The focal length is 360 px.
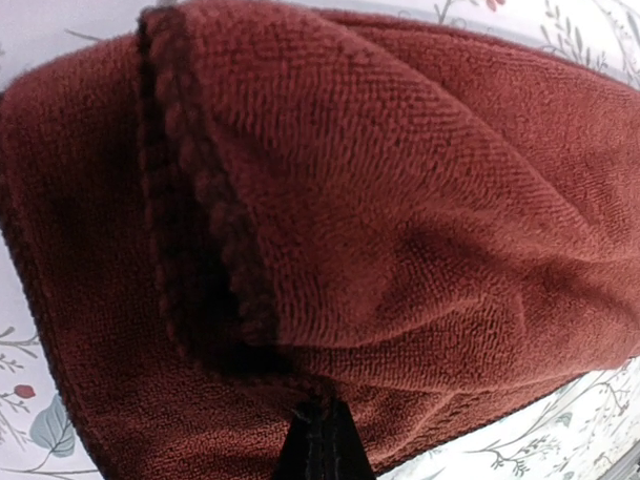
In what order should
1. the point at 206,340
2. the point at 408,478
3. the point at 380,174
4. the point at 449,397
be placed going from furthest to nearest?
the point at 408,478 > the point at 449,397 > the point at 206,340 > the point at 380,174

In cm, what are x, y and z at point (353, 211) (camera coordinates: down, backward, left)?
(-0.5, -6.7, -0.6)

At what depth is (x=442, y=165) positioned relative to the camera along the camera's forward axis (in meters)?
0.06

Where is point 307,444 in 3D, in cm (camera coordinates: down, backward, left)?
(4.6, -7.1, 0.3)

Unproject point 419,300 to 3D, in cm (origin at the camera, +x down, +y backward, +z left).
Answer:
(1.3, -7.6, -2.2)

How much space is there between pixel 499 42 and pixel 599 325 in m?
0.11

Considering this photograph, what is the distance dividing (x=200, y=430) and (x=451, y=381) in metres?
0.07

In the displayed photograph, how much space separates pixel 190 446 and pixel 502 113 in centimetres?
12.9

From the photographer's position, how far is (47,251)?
63 mm

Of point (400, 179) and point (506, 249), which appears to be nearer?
point (400, 179)

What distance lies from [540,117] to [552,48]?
4.1cm

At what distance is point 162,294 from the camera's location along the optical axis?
3.07 inches

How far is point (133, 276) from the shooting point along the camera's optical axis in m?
0.08

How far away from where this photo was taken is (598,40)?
105mm

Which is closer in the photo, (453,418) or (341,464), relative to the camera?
(341,464)

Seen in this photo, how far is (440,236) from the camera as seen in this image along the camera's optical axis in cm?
7.8

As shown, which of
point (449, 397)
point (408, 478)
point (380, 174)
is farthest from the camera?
point (408, 478)

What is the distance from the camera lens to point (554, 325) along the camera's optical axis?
0.312 feet

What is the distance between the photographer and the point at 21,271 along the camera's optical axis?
2.35 inches

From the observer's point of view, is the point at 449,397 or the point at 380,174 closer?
the point at 380,174

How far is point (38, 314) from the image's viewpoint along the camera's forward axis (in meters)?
0.07

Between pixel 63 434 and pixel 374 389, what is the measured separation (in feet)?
0.34

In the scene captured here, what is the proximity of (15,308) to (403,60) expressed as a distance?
0.12 metres
